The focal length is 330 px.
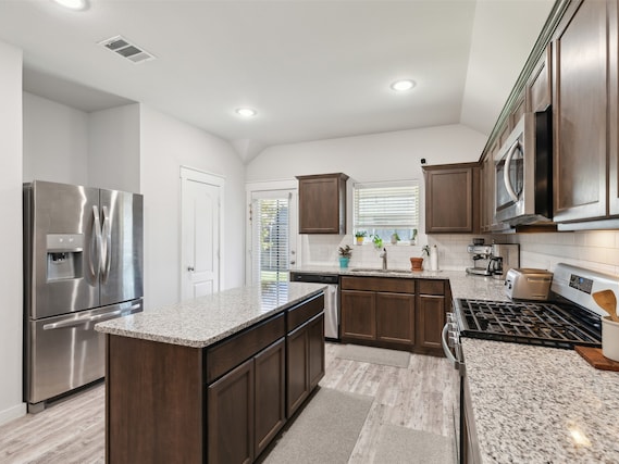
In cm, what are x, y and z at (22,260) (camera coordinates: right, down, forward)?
(-220, 22, 259)

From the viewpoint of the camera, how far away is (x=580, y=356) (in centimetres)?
116

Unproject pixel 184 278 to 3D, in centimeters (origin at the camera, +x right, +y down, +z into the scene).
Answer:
(-153, 57, 408)

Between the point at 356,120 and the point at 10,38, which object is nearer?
the point at 10,38

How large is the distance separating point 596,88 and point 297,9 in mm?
1739

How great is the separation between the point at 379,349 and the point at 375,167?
2.38 meters

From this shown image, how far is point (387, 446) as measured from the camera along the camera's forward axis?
2097 mm

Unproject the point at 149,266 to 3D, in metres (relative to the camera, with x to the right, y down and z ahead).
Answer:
(-1.74, 0.38, 3.64)

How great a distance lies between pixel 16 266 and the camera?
101 inches

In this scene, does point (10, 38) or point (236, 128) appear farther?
point (236, 128)

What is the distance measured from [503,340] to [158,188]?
360 centimetres

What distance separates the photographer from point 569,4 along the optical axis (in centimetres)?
115

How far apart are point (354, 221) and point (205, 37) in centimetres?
294

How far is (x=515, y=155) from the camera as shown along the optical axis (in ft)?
5.06

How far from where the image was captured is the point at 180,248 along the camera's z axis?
4025mm

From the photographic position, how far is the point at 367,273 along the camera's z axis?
393cm

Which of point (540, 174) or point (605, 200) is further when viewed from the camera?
point (540, 174)

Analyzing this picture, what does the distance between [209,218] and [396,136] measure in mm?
2795

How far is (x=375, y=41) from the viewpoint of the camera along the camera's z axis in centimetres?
239

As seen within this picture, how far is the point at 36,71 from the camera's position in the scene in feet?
9.49

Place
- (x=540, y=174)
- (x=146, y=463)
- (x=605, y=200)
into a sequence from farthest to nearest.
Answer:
(x=146, y=463) → (x=540, y=174) → (x=605, y=200)

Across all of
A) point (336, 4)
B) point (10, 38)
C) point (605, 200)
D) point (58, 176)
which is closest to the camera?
point (605, 200)

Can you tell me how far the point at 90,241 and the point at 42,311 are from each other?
0.63 meters
